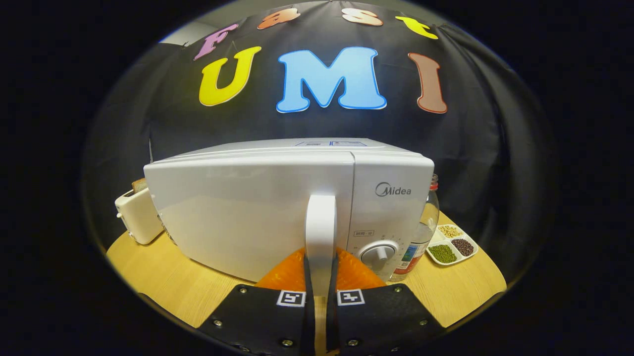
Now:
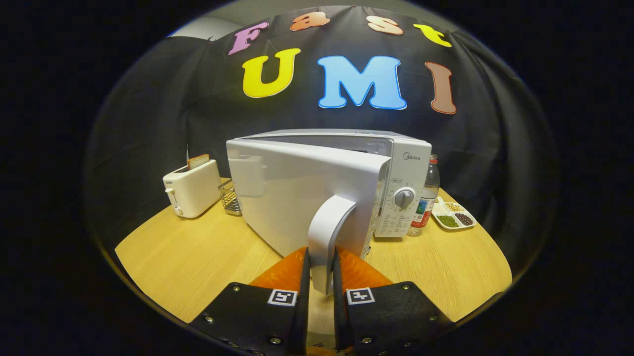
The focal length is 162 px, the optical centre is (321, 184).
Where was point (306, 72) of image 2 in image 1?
[265, 72]
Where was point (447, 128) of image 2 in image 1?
[437, 130]
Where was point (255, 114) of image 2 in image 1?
[209, 125]
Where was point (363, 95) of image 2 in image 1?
[330, 93]
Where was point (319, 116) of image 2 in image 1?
[277, 123]
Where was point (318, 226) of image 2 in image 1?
moved
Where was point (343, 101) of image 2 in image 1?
[305, 102]
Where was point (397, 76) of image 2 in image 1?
[374, 68]
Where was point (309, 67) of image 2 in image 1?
[269, 66]
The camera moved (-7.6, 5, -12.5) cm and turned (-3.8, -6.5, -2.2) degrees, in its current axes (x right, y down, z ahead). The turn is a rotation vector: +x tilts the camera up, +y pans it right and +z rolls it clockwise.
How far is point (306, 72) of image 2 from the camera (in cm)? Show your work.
In image 1: (265, 72)
Lens distortion: too large to triangulate
Estimated depth ~ 53.4 cm
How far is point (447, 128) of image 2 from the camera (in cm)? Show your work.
In image 1: (437, 130)
Lens distortion: too large to triangulate
Estimated depth ~ 47.8 cm
